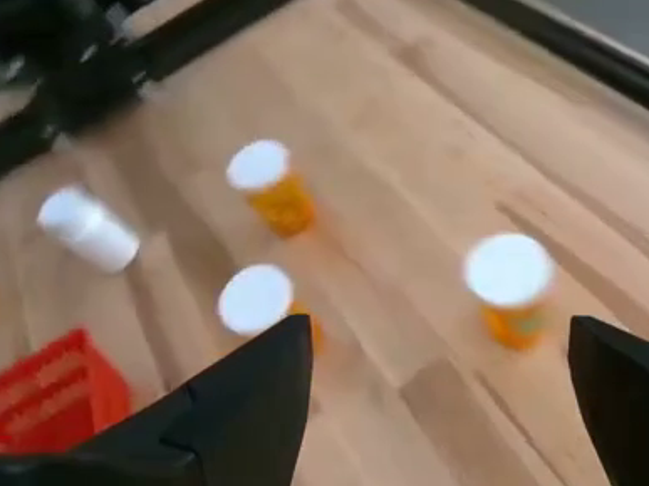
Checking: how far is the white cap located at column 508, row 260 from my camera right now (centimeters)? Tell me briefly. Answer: From the lens, the white cap located at column 508, row 260 is about 29.3 centimeters away.
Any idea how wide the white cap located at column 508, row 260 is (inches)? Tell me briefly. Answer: The estimated width of the white cap located at column 508, row 260 is 1.8 inches.
